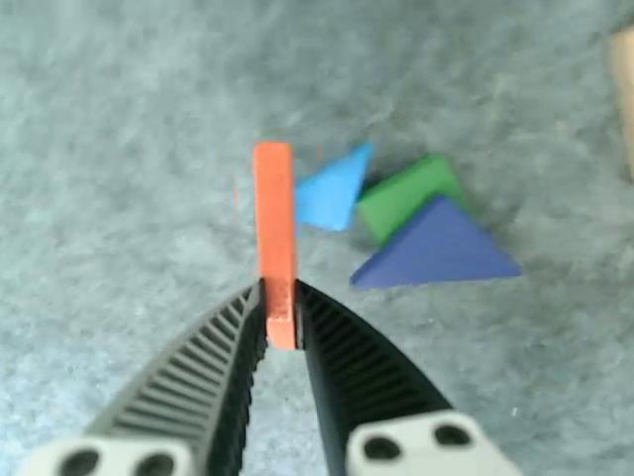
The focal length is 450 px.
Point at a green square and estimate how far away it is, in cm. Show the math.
Location: (388, 205)
Opposite edges: (362, 217), (457, 179)
Apparent size = sqrt((457 - 362)^2 + (217 - 179)^2) = 102 px
Physical size ≈ 3.6 cm
Distance = focal length * physical size / apparent size = 450 * 3.6 / 102 = 15.9 cm
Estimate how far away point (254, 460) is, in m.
0.228
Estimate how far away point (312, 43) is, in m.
0.150
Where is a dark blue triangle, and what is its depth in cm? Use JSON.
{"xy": [439, 247], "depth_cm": 16.4}
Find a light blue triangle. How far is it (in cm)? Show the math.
Location: (327, 195)
Opposite edges: (311, 176), (359, 191)
Apparent size = sqrt((359 - 311)^2 + (191 - 176)^2) = 50 px
Physical size ≈ 1.8 cm
Distance = focal length * physical size / apparent size = 450 * 1.8 / 50 = 16.2 cm
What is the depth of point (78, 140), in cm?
16.2
